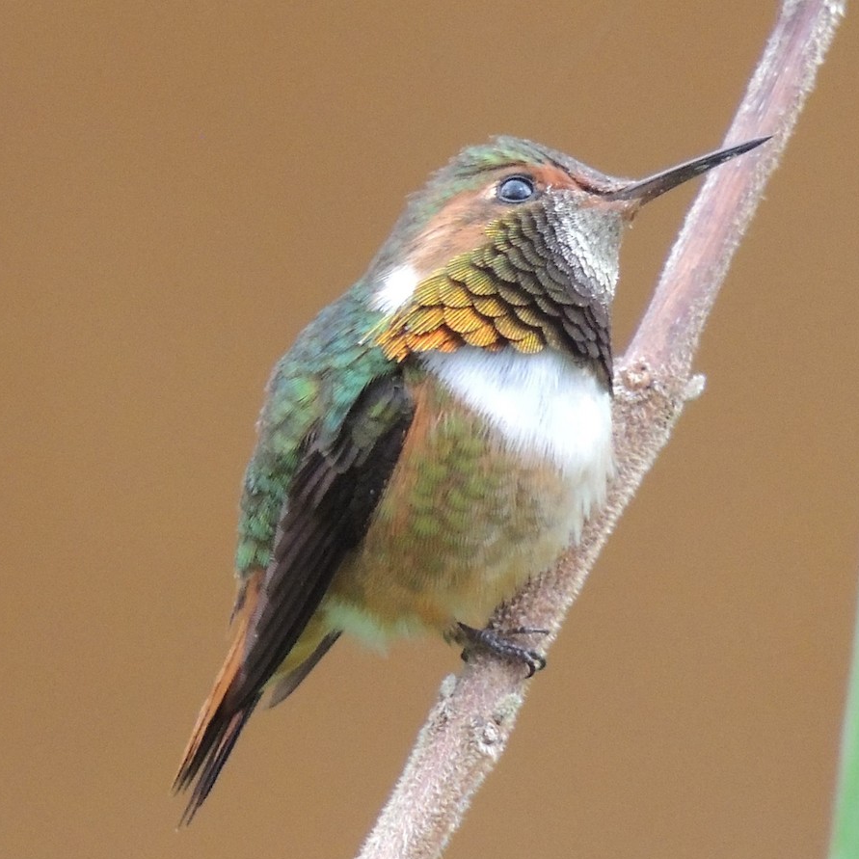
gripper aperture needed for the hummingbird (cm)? 2.5
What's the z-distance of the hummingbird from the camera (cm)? 14.7
